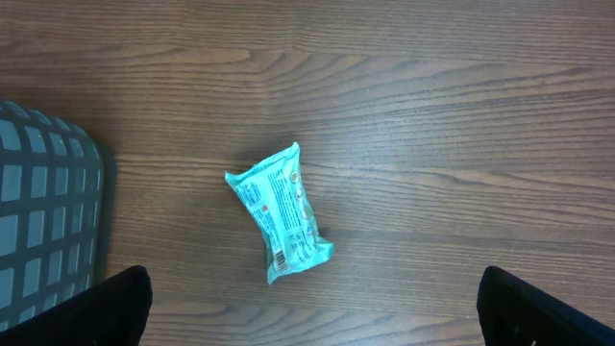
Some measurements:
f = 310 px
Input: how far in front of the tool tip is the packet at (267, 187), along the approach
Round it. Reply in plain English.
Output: The along-axis distance from the fingertips to the packet at (267, 187) works out to 0.21 metres.
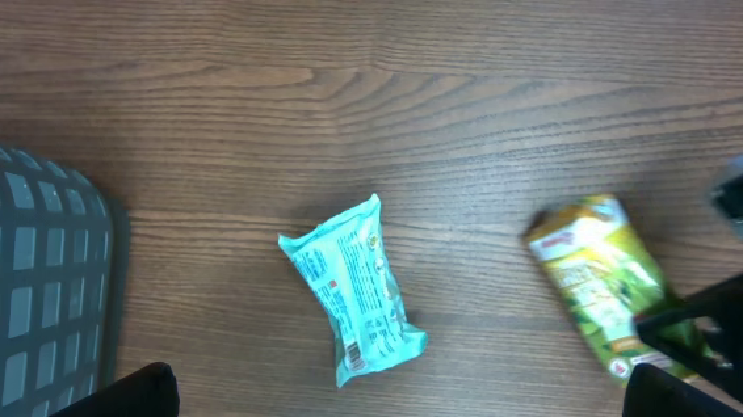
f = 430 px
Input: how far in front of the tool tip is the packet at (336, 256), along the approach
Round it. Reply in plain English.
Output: The along-axis distance from the fingertips to the packet at (336, 256) works out to 0.21 metres.
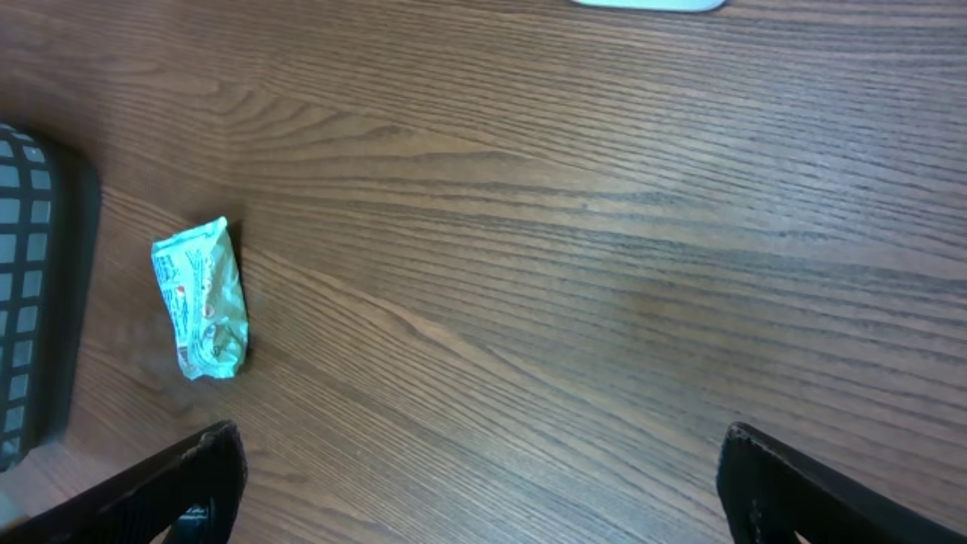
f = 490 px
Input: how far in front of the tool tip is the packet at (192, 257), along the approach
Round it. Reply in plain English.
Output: The along-axis distance from the fingertips to the packet at (192, 257) works out to 0.29 metres.
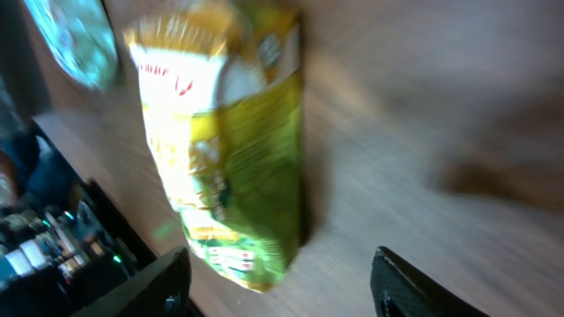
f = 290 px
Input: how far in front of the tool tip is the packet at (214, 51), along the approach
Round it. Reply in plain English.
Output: The along-axis distance from the fingertips to the packet at (214, 51) works out to 0.02 metres.
